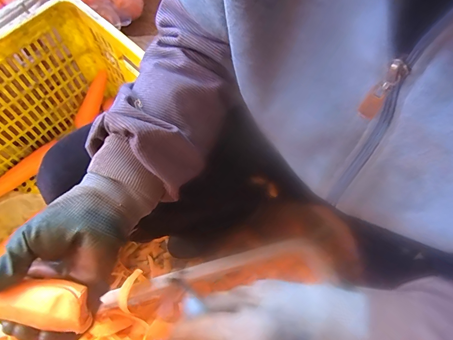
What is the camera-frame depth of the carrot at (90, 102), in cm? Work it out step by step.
Edge pixels: (105, 71), (78, 128)
Real size across the view ≈ 14.9 cm
Size in the image = √((105 - 78)² + (128 - 71)²) = 63 px
Focal length ≈ 330 px
Depth = focal length × real size / size in the image = 330 × 14.9 / 63 = 78.0 cm
